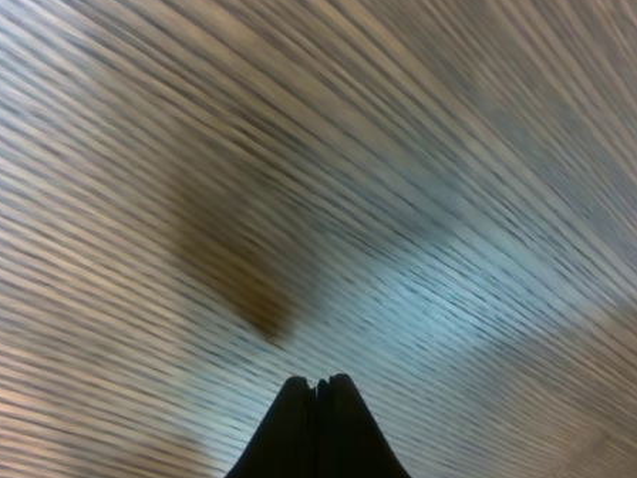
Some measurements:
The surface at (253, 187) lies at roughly 0.085 m from the camera.
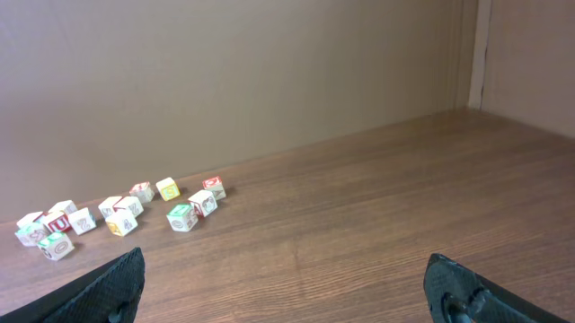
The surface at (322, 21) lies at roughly 0.540 m from the camera.
